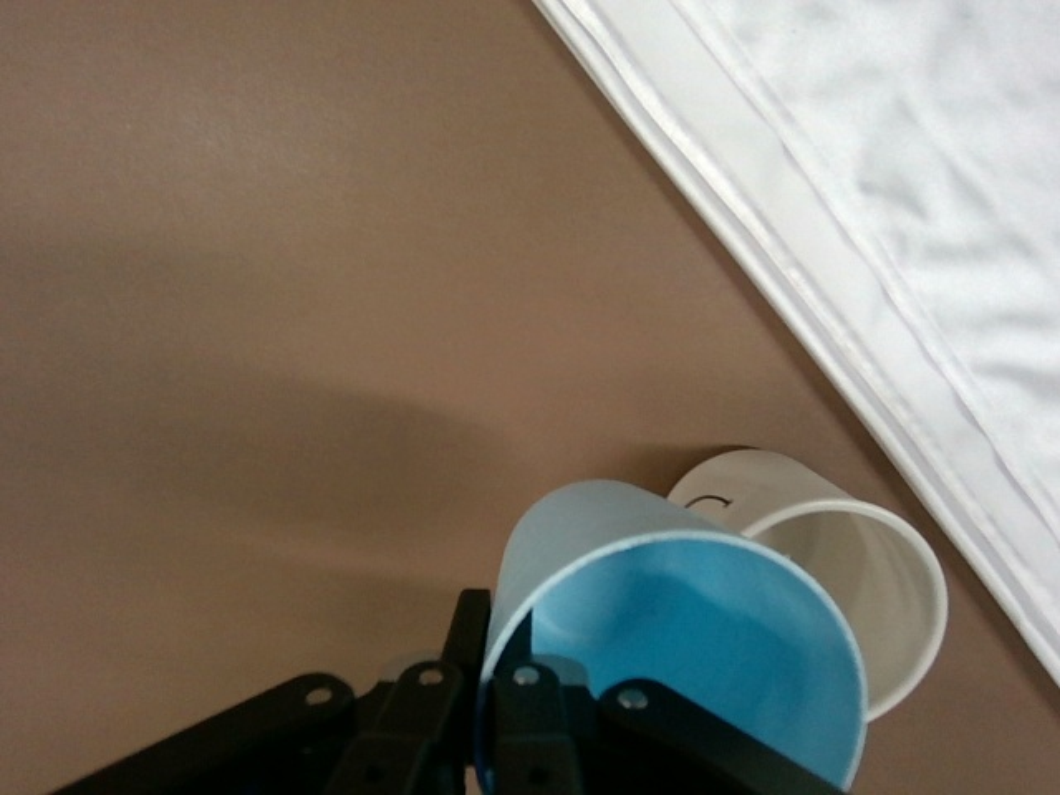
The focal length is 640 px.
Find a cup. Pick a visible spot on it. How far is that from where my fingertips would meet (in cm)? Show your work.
Where the fingertips would meet: at (494, 647), depth ≈ 16.4 cm
Cup: at (881, 572), depth ≈ 24.5 cm
Ahead = object depth - fingertip depth = 24.5 - 16.4 = 8.1 cm
Right of the fingertips ≈ 14.4 cm
Down from the fingertips ≈ 0.2 cm
Total distance = √(ahead² + right² + down²) = √(8.1² + 14.4² + 0.2²) = 16.5 cm
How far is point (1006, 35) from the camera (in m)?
0.27
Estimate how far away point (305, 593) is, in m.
0.31
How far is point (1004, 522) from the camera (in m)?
0.31
